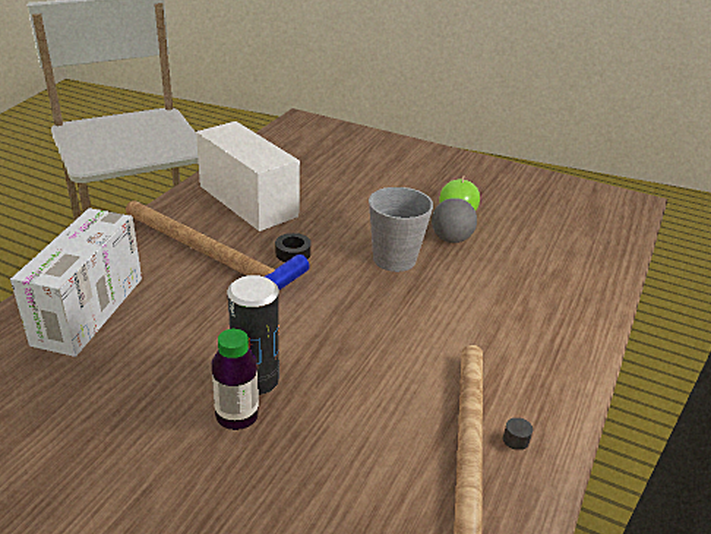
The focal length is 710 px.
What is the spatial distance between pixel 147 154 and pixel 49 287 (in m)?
1.55

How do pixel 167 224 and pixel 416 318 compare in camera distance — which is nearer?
pixel 416 318

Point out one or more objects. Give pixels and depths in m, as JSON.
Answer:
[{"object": "ball", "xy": [454, 220], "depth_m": 1.036}, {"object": "hammer", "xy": [468, 531], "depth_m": 0.633}, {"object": "cup", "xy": [398, 233], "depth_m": 0.962}, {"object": "cap", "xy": [517, 433], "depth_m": 0.742}]

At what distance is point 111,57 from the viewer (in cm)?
235.5

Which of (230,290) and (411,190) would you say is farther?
(411,190)

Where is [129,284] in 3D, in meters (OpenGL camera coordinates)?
(-0.297, -0.023, -0.924)

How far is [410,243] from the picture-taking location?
97.8cm

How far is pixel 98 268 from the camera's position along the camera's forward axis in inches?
33.07

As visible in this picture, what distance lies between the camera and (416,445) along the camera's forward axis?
746mm

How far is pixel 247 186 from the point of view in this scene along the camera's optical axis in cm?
105.5

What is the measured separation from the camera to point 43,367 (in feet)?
2.64

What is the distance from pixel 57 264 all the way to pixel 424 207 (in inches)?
19.22

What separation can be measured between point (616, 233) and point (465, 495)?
615mm

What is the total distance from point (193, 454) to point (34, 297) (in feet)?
0.85

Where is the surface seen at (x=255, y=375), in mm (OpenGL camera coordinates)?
(-103, -111, -724)

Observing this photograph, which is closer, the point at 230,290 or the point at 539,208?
the point at 230,290

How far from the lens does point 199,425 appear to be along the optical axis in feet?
2.46

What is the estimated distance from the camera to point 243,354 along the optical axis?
0.70 meters
